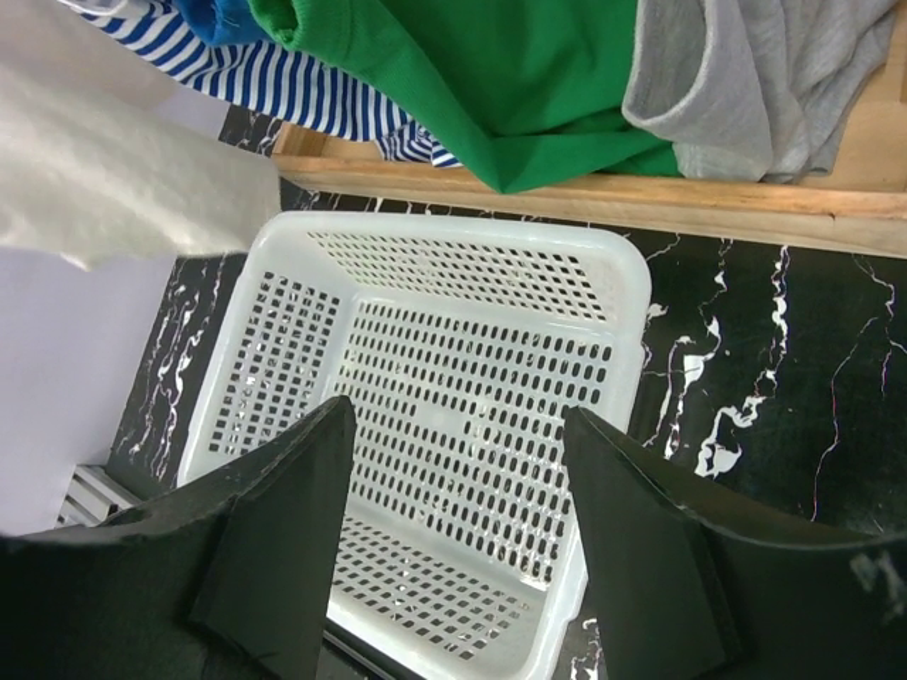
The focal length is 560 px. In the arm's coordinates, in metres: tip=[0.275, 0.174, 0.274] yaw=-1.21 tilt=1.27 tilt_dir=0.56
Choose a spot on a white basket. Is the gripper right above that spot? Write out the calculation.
White basket: pixel (469, 225)
Where the gripper would land: (671, 487)
Offset right in the picture ~ -0.080 m
Offset up in the picture ~ 0.161 m
Picture right, in the arm's axes = (cos(yaw), sin(yaw)) = (cos(-1.21), sin(-1.21)) = (0.353, -0.936)
Picture up, in the arm's axes = (-sin(yaw), cos(yaw)) = (0.936, 0.353)
Move = offset right * picture right + offset up * picture up = -0.080 * (0.353, -0.936) + 0.161 * (0.936, 0.353) = (0.122, 0.132) m
New position = tip + move = (0.275, 0.174) + (0.122, 0.132) = (0.397, 0.306) m
Distance to move = sqrt(0.122**2 + 0.132**2) = 0.180 m
Lined up (within 0.02 m)? 0.180 >= 0.02, so no
